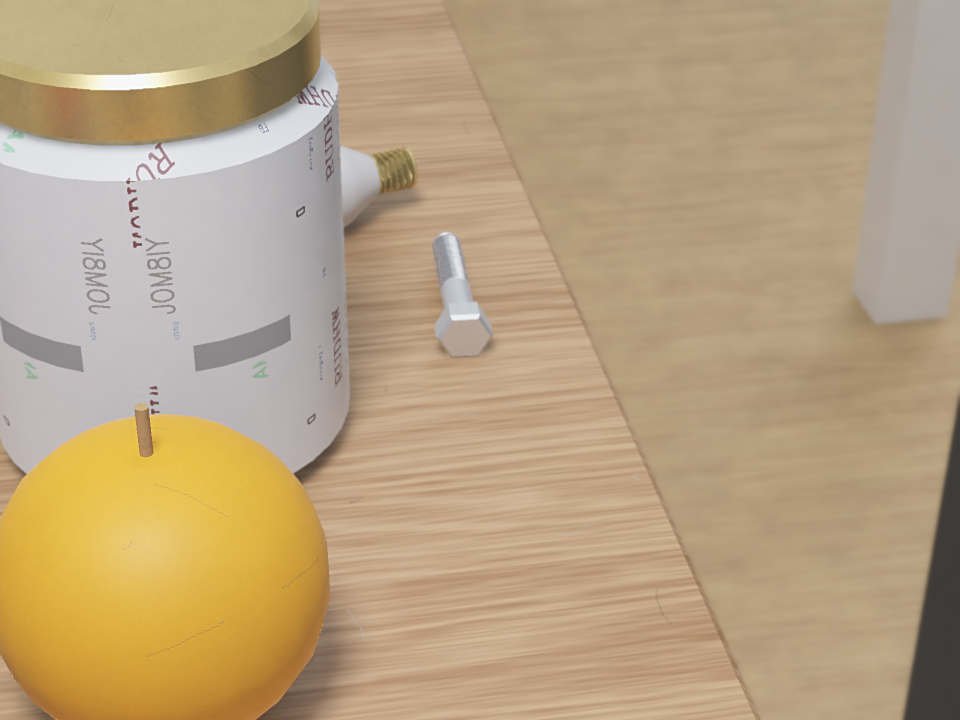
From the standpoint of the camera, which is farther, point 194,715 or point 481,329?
point 481,329

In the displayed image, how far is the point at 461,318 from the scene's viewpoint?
46.9 cm

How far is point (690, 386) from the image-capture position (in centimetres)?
208.9

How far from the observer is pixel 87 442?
0.346 meters

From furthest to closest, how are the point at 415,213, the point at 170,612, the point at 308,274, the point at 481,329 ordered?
the point at 415,213 → the point at 481,329 → the point at 308,274 → the point at 170,612

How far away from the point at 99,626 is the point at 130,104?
103mm

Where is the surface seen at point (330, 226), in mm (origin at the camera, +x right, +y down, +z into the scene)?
(-32, -29, 409)

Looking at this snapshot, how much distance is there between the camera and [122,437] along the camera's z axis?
346 millimetres

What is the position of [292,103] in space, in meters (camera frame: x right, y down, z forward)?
(-0.039, -0.053, 0.388)

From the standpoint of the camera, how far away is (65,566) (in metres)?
0.328

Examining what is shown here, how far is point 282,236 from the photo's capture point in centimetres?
39.2

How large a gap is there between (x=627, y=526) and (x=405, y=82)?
0.239 metres

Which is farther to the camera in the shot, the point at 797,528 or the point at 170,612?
the point at 797,528

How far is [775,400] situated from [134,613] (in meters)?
1.784

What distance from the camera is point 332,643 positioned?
0.386 metres

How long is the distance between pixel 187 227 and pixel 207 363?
0.108 feet

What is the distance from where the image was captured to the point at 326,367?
1.386ft
